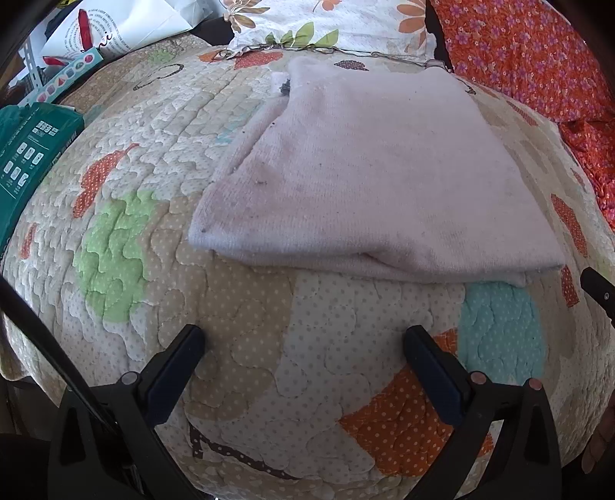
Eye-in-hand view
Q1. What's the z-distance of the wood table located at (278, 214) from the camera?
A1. not in frame

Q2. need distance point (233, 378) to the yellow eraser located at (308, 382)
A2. not found

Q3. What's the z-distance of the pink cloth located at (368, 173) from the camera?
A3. approximately 117 mm

